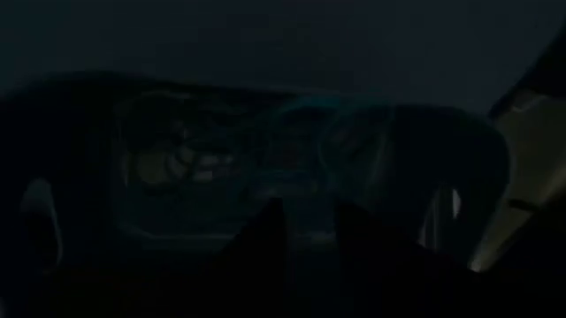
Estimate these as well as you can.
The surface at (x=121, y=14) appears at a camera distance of 9.7cm.
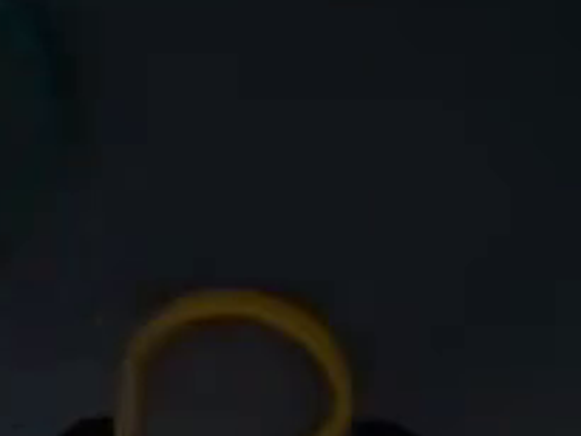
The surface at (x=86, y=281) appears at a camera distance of 10.4cm.
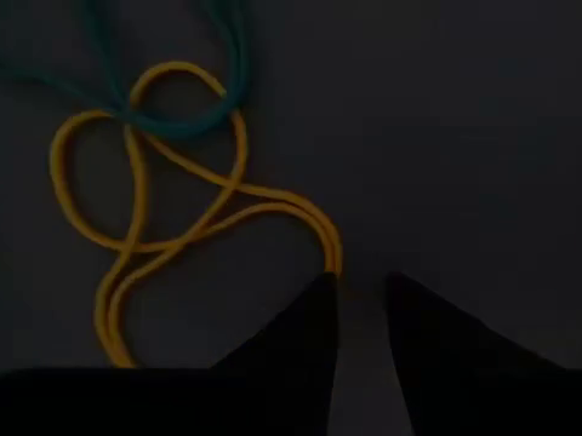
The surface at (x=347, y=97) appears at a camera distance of 9.6cm.
